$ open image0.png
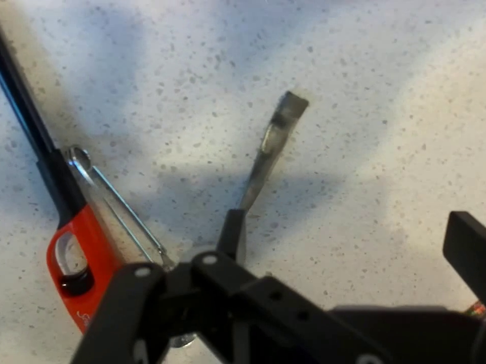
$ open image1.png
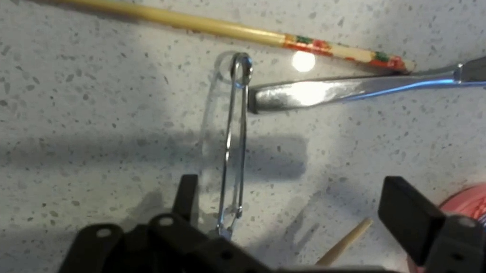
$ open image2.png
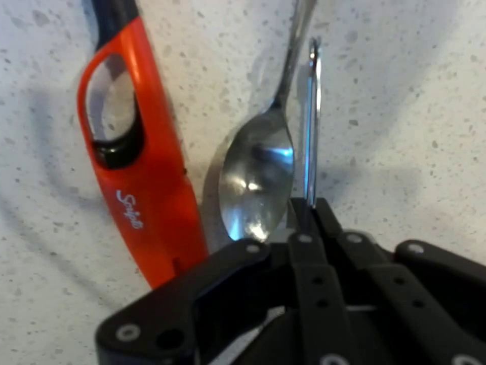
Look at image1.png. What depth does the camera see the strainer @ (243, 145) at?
197 mm

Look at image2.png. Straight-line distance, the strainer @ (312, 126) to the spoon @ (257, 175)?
36 mm

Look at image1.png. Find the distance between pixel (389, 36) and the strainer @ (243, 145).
101 mm

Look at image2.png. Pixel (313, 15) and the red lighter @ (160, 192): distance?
108 mm

